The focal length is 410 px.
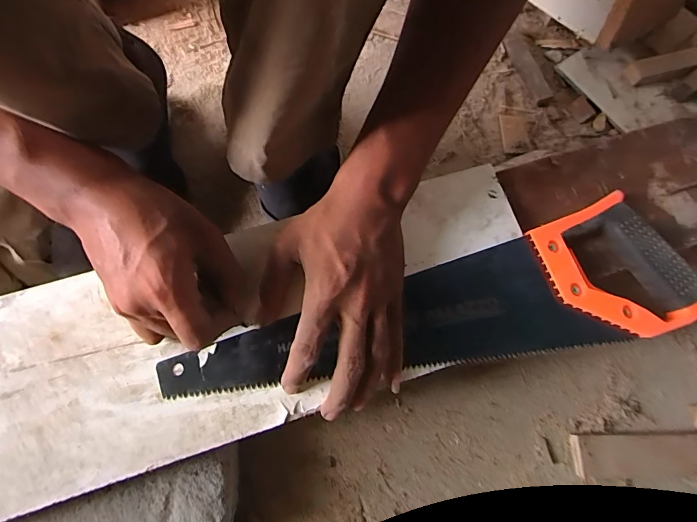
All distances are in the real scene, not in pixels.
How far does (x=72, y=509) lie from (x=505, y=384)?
1.238 feet

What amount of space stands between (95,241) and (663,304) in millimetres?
430

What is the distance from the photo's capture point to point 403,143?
278 millimetres

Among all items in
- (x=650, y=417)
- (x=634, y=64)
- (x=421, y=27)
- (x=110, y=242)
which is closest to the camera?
(x=110, y=242)

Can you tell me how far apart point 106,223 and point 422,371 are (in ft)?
0.773

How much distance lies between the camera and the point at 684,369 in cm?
42.4

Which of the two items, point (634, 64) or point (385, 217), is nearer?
point (385, 217)

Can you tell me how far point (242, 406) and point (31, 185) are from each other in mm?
193

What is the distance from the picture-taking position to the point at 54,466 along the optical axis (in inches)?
10.51

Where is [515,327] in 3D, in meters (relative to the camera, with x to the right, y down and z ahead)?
(0.130, 0.051, 0.318)

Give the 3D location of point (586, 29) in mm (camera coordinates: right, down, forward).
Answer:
(291, -284, 504)

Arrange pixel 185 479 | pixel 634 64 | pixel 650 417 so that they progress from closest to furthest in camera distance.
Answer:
pixel 185 479 → pixel 650 417 → pixel 634 64

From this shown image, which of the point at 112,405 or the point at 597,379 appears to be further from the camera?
the point at 597,379

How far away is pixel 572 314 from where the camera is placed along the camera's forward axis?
32.7cm

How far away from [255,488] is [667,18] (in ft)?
2.368

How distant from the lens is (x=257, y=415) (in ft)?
0.940

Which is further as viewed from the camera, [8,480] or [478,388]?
[478,388]

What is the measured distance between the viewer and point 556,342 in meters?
0.317

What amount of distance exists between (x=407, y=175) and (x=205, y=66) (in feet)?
1.180

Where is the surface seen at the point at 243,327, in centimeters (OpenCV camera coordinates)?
(-7.9, 5.0, 30.3)

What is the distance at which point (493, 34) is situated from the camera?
0.257m

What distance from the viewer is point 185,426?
0.281 metres

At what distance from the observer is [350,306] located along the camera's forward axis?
272 millimetres
